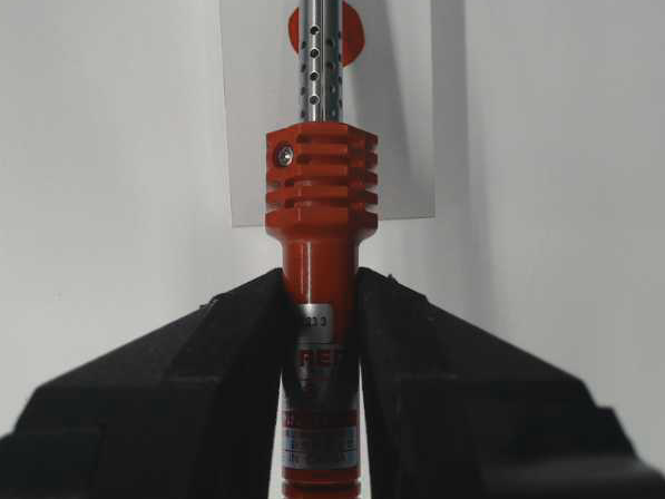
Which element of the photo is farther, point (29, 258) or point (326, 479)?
point (29, 258)

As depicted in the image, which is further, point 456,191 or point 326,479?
point 456,191

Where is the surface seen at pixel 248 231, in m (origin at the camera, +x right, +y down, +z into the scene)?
(-0.024, -0.005, 0.210)

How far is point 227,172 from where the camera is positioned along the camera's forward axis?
0.685ft

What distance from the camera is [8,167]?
0.204 metres

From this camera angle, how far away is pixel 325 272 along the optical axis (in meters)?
0.149

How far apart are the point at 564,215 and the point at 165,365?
16.0 centimetres

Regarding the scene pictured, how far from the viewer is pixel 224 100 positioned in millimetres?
207

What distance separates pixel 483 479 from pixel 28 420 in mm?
47

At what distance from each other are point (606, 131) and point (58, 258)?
16.5 centimetres

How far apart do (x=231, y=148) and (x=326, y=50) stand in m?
0.046

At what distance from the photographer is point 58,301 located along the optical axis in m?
0.208

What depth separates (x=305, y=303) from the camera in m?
0.149

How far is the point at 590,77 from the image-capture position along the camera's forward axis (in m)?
0.215

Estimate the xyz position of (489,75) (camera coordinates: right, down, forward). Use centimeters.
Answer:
(4.6, -5.1, 21.2)

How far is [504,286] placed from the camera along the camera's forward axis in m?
0.218

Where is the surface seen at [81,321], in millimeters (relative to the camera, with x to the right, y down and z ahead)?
(-73, 21, 209)

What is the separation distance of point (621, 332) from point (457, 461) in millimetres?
171

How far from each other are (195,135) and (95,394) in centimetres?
13.8

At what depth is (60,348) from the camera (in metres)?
0.209

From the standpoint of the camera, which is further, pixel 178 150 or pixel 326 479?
pixel 178 150
